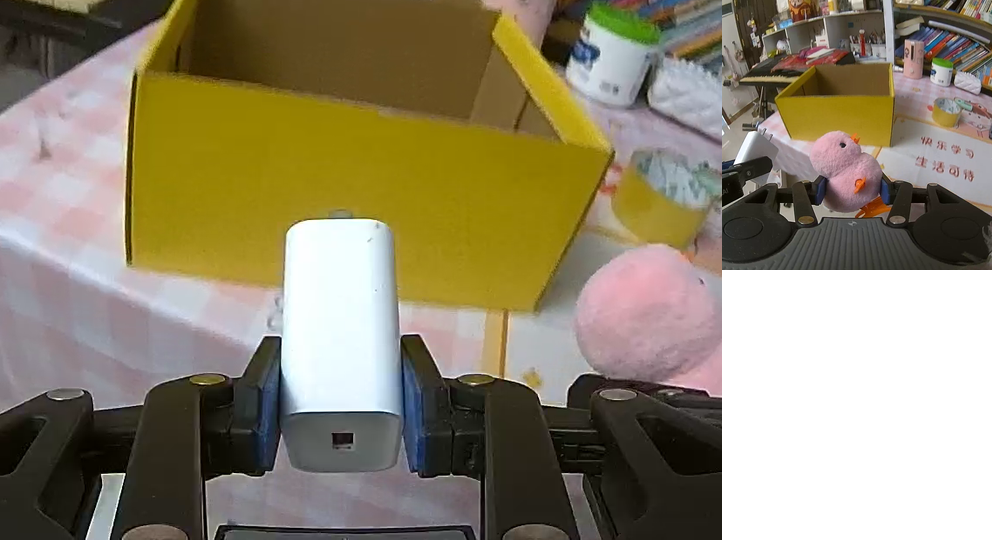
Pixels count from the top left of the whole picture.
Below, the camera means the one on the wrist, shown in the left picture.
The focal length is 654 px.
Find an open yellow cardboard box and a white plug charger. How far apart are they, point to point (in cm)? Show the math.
Open yellow cardboard box: pixel (346, 195), depth: about 31.9 cm
White plug charger: pixel (341, 333), depth: about 13.1 cm
Offset across the image: about 2.8 cm
Depth offset = 31.9 - 13.1 = 18.8 cm
Distance = sqrt(offset across the image^2 + depth offset^2) = sqrt(2.8^2 + 18.8^2) = 19.0 cm
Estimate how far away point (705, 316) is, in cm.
16.9
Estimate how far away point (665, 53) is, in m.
0.823
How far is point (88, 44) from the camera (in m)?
0.604
